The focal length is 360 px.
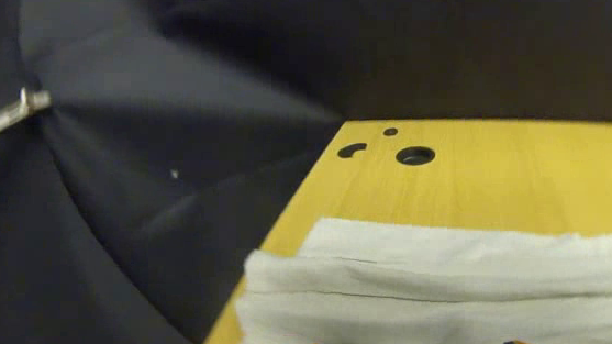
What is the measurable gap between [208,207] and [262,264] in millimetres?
359

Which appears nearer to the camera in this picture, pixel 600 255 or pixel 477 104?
pixel 600 255

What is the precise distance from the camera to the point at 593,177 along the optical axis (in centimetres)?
33.5

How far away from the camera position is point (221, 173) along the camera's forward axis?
61.2 cm

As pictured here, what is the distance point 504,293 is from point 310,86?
0.465 metres

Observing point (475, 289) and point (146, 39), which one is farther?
point (146, 39)

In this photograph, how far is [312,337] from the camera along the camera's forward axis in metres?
0.218

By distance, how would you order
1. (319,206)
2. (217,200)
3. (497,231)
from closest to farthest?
(497,231) → (319,206) → (217,200)

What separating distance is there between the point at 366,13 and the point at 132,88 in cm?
38.5

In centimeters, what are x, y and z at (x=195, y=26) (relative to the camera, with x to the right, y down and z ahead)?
(-19.6, -26.1, 51.1)

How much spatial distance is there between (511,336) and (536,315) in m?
0.029

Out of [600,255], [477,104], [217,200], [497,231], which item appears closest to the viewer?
[600,255]

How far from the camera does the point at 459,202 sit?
0.346 metres

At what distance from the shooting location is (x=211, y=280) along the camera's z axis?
0.634m

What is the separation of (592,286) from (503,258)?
0.081 metres

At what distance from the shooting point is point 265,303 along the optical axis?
0.249m

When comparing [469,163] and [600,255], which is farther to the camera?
[469,163]

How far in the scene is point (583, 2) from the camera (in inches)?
11.55

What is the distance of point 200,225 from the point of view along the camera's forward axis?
2.015 ft

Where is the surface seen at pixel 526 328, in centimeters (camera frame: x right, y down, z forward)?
(13.9, 11.9, 17.7)

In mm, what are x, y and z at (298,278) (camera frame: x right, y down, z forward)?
(-9, 95, 270)

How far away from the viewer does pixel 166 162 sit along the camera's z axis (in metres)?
0.569

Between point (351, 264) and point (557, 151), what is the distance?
1.225 feet
